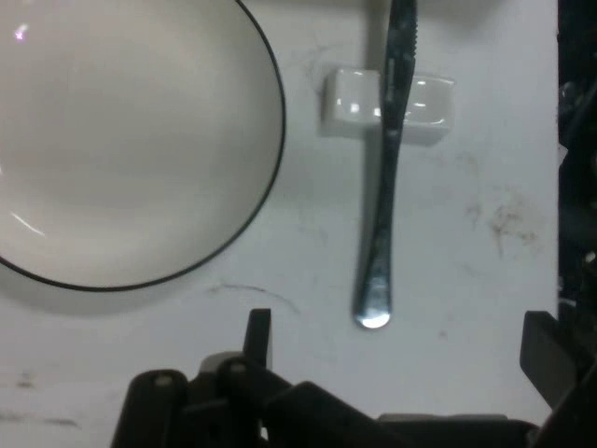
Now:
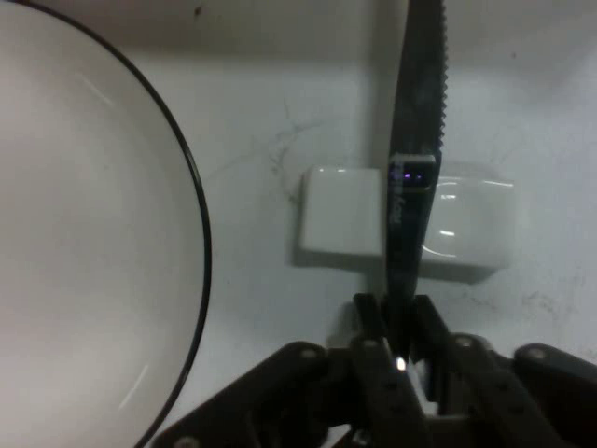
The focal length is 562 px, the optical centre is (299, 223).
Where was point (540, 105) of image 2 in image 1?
[465, 39]
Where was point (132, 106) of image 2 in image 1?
[223, 27]
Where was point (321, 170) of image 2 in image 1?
[342, 71]
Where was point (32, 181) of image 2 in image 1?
[148, 77]
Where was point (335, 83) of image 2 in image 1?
[344, 21]
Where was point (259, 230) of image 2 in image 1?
[299, 113]
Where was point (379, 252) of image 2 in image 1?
[378, 120]
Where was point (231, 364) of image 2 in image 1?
[283, 198]
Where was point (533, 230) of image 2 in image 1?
[462, 114]
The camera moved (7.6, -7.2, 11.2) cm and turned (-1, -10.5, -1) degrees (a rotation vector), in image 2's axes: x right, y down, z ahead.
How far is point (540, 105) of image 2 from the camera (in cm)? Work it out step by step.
Same point in image 1: (465, 39)
Lens distortion: small
Without the rotation = (465, 39) rotated by (1, 10.5, 1) degrees = (590, 18)
Shift in y = 18 − 105 = -87 px
Pixels from centre = 18 − 223 = -205 px
Depth = (focal length × move down − pixels from centre × move ahead) / shift = (562 × (-7.2) − (-205) × 11.2) / (-87) = (-4046.4 − (-2296)) / (-87) = -1750.4 / (-87) = 20.1 cm
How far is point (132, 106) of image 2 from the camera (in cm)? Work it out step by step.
Same point in image 1: (223, 27)
Lens distortion: small
Without the rotation = (223, 27) rotated by (1, 10.5, 1) degrees = (330, 17)
Shift in x = 330 − 132 = 198 px
Pixels from centre = 330 − 299 = 31 px
Depth = (focal length × move right − pixels from centre × move ahead) / shift = (562 × 7.6 − 31 × 11.2) / 198 = (4271.2 − 347.2) / 198 = 3924 / 198 = 19.8 cm
